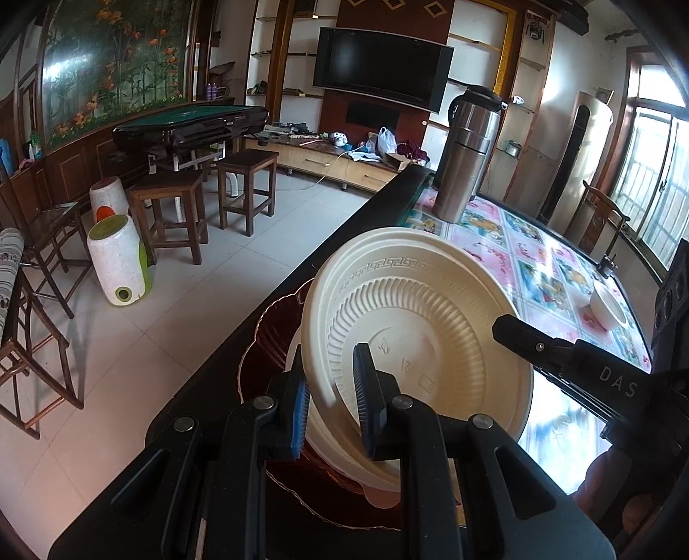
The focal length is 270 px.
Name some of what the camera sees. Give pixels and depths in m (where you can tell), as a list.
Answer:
- cream plate (414, 328): 0.167 m
- small white bowl (607, 304)
- white plate (345, 457)
- scalloped red plate (267, 345): 0.165 m

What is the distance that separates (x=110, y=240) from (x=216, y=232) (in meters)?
0.758

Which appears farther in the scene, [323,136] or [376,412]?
[323,136]

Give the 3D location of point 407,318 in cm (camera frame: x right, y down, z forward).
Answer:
(5.0, 2.3, 16.8)

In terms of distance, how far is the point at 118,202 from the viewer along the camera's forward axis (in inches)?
52.49

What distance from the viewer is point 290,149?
90.31 inches

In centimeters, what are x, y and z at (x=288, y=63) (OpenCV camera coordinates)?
(-44.8, -233.3, 208.9)

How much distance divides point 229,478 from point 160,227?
167.5 centimetres

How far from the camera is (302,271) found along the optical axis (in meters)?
0.300

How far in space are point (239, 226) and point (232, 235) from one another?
10.7cm

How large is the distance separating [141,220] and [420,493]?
151.4 cm

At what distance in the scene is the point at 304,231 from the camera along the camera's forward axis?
170.0 cm

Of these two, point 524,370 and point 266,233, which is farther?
point 266,233

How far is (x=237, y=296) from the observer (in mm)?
1216

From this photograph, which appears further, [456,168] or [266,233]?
[266,233]

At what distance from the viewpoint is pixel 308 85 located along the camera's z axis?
2.203 metres

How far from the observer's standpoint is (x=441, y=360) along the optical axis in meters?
0.162

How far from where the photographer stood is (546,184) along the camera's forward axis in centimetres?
171.2
